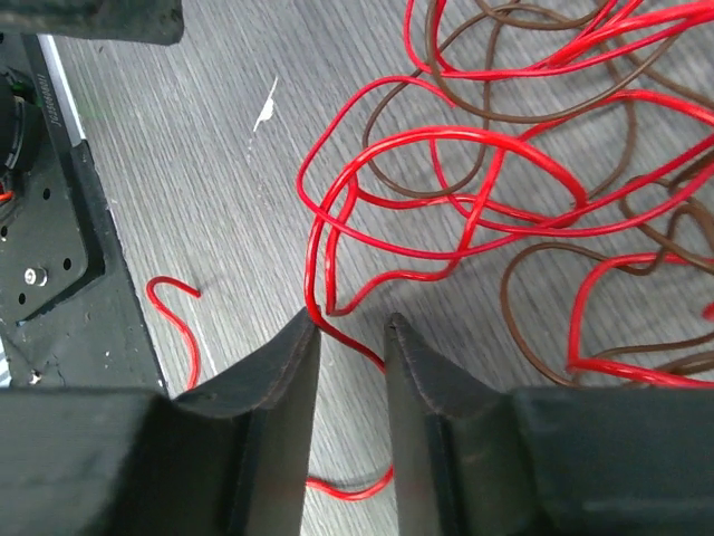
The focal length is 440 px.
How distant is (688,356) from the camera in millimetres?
118

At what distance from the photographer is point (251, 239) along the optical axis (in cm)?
17.9

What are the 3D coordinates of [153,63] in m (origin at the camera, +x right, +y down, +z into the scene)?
(-0.098, -0.097, 0.205)

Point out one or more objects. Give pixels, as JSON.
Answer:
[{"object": "cables", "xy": [502, 168]}]

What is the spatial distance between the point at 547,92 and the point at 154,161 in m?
0.168

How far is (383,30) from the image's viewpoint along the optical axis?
158 mm

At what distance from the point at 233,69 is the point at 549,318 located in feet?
0.522

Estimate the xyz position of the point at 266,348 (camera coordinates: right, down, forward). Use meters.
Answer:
(-0.023, 0.020, 0.106)

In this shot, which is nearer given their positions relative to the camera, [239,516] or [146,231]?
[239,516]

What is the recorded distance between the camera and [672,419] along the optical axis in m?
0.033

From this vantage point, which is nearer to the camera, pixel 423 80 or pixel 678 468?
pixel 678 468

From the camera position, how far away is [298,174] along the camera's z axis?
0.532 feet

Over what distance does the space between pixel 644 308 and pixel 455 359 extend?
0.056m

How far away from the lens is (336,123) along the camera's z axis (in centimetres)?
16.1

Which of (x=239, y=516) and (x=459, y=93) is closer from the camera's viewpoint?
(x=239, y=516)

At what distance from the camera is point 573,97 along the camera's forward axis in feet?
0.433

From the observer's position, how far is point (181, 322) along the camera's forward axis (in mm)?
188

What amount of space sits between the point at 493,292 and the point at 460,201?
3.1 centimetres
